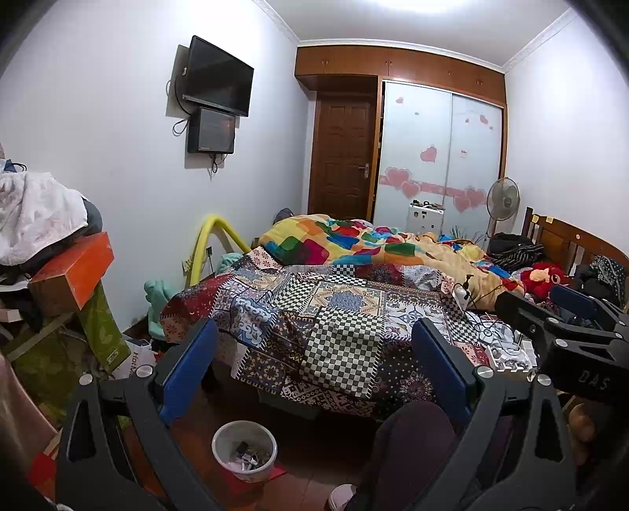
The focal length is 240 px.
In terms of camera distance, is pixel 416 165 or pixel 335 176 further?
pixel 335 176

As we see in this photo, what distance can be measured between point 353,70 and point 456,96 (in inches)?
47.63

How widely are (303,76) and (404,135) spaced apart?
4.605 ft

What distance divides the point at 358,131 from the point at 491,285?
8.954 feet

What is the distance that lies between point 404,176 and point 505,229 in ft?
4.197

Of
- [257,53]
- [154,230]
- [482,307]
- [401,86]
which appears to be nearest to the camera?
[482,307]

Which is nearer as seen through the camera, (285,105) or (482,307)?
(482,307)

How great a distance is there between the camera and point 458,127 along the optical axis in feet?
6.741

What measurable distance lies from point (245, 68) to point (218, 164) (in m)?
0.785

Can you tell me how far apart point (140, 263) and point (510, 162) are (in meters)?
3.379

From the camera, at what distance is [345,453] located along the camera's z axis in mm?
637

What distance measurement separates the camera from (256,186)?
2153mm

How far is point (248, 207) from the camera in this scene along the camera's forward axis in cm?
208.2

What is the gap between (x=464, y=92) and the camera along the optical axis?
1.857 metres

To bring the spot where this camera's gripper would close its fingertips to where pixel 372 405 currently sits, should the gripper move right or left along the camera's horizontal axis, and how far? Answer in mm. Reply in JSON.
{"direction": "right", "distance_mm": 152}

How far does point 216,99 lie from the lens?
122.3 centimetres

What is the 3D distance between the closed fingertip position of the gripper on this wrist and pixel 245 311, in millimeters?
548

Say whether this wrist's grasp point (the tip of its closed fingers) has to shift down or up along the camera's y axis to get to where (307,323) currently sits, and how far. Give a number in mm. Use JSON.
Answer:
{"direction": "down", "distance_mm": 162}

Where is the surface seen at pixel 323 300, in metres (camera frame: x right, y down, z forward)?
(0.026, 0.153, 0.775)

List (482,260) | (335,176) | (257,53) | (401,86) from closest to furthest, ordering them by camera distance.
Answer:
1. (482,260)
2. (257,53)
3. (401,86)
4. (335,176)

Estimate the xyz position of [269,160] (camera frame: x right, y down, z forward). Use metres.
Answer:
(-0.466, -0.942, 2.284)

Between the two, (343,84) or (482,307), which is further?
(343,84)

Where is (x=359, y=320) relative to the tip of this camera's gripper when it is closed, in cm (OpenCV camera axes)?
(12.8, 16.1, 54.2)

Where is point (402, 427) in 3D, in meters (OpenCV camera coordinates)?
(0.155, 0.308, 0.324)

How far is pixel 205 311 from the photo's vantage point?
656mm

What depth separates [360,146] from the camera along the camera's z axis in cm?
298.7

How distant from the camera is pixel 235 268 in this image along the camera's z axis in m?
0.965
